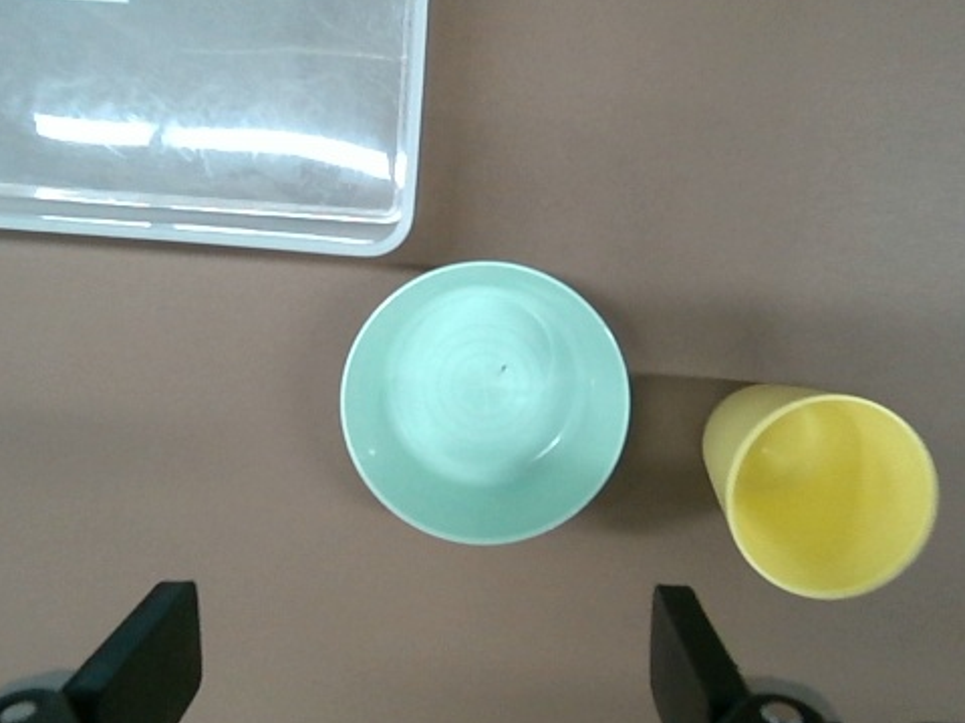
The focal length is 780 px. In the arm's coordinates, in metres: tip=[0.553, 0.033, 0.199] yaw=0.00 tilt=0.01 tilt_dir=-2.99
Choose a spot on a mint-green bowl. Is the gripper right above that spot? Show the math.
Mint-green bowl: pixel (488, 377)
Going straight down, the gripper lands at: (456, 430)
Offset right in the picture ≈ 0.015 m
Offset up in the picture ≈ 0.025 m
Picture right, in the arm's axes = (cos(yaw), sin(yaw)) = (cos(0.00), sin(0.00)) = (1.000, 0.000)
Picture up, in the arm's axes = (-sin(yaw), cos(yaw)) = (0.000, 1.000)
Move = offset right × picture right + offset up × picture up = 0.015 × (1.000, 0.000) + 0.025 × (0.000, 1.000) = (0.015, 0.025) m
New position = tip + move = (0.553, 0.033) + (0.015, 0.025) = (0.568, 0.058) m
Length of the move = √(0.015² + 0.025²) = 0.029 m
Lined up (within 0.02 m)? 0.029 ≥ 0.02, so no
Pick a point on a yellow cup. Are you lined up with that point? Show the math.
Yellow cup: pixel (822, 478)
Going straight down, the gripper lands at: (456, 430)
Offset right in the picture ≈ 0.166 m
Offset up in the picture ≈ -0.022 m
Picture right, in the arm's axes = (cos(yaw), sin(yaw)) = (cos(0.00), sin(0.00)) = (1.000, 0.000)
Picture up, in the arm's axes = (-sin(yaw), cos(yaw)) = (0.000, 1.000)
Move = offset right × picture right + offset up × picture up = 0.166 × (1.000, 0.000) + (-0.022) × (0.000, 1.000) = (0.166, -0.022) m
New position = tip + move = (0.553, 0.033) + (0.166, -0.022) = (0.719, 0.011) m
Length of the move = √(0.166² + (-0.022)²) = 0.167 m
Lined up (within 0.02 m)? 0.167 ≥ 0.02, so no
